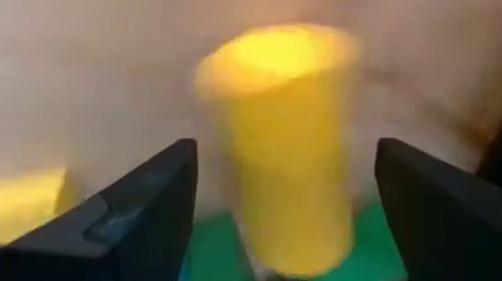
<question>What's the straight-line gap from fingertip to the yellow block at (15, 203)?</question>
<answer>7.3 cm.</answer>
